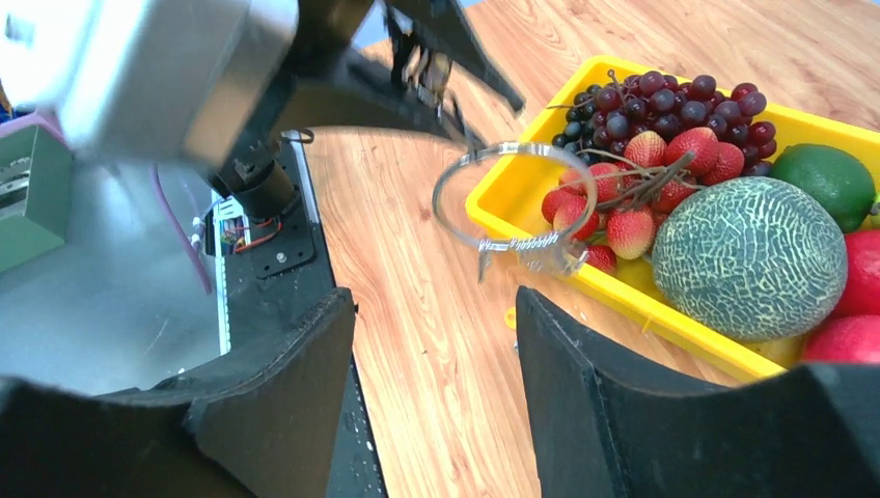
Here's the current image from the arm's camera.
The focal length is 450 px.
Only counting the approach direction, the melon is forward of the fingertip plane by 99 mm.
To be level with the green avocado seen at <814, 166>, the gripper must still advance 204 mm.
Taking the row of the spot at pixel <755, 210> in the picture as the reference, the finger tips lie below it.
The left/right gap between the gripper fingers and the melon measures 207 mm right.
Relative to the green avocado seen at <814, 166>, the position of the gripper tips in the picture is lower.
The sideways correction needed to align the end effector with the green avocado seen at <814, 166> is 318 mm right.
